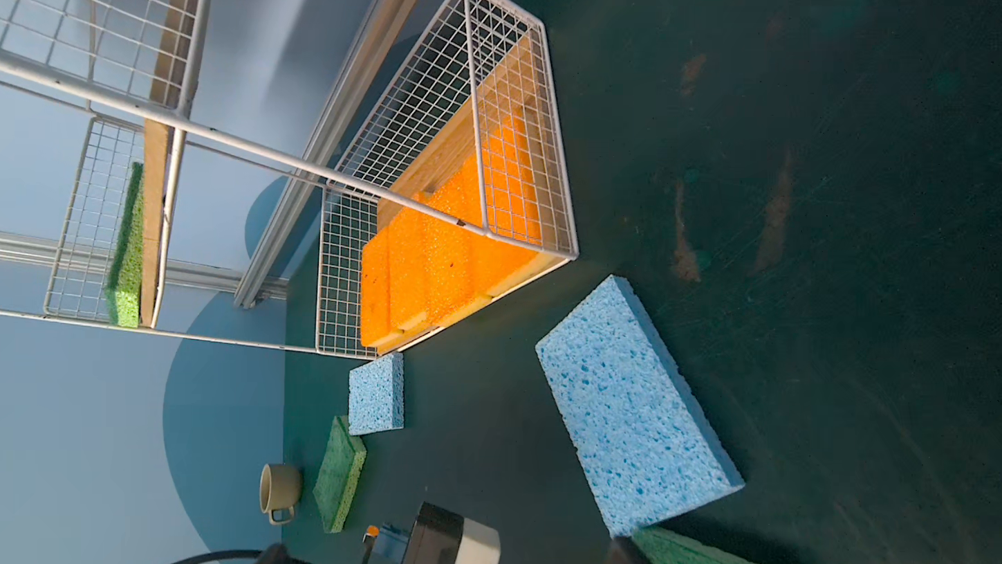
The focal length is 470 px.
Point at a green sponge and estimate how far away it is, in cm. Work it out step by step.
Location: (345, 455)
Opposite edges: (323, 525), (350, 434)
Size in pixels = √((350 - 323)² + (525 - 434)²) = 95 px
Actual size ≈ 12.5 cm
Distance = focal length × actual size / size in pixels = 470 × 12.5 / 95 = 61.8 cm
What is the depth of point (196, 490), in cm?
82.8
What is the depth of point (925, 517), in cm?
16.7
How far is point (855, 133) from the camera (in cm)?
19.9
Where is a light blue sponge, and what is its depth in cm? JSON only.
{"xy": [377, 380], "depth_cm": 52.6}
